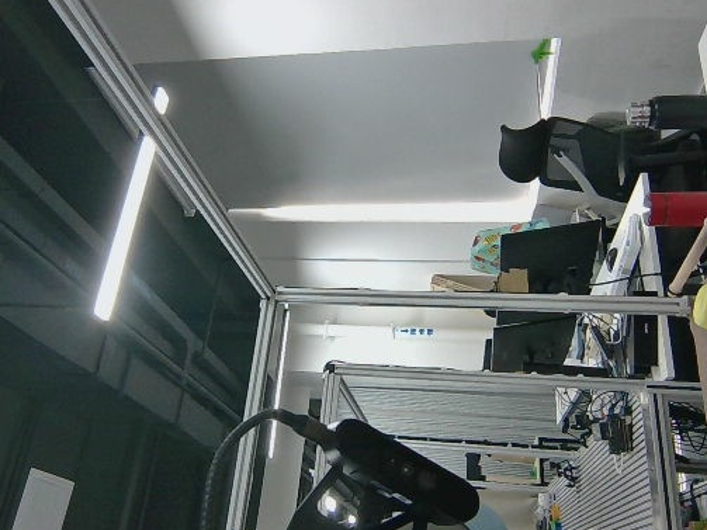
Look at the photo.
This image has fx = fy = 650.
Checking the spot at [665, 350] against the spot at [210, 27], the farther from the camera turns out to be the spot at [210, 27].
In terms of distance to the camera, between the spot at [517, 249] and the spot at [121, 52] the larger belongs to the spot at [517, 249].
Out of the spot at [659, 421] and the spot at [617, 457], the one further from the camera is the spot at [617, 457].
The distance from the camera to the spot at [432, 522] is 0.36 m.
